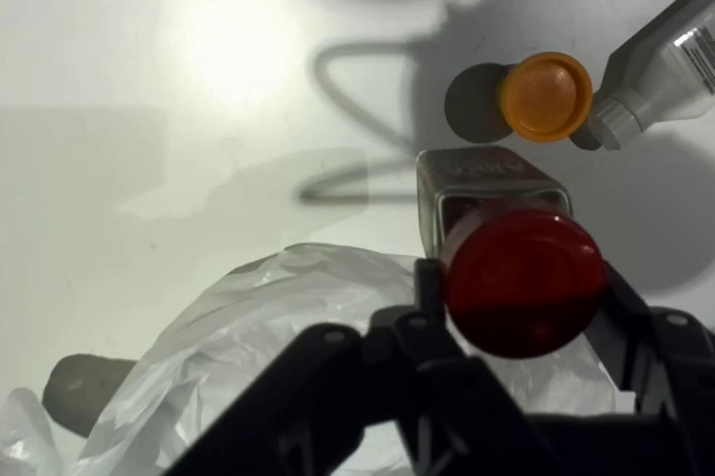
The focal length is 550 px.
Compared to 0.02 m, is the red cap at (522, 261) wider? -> yes
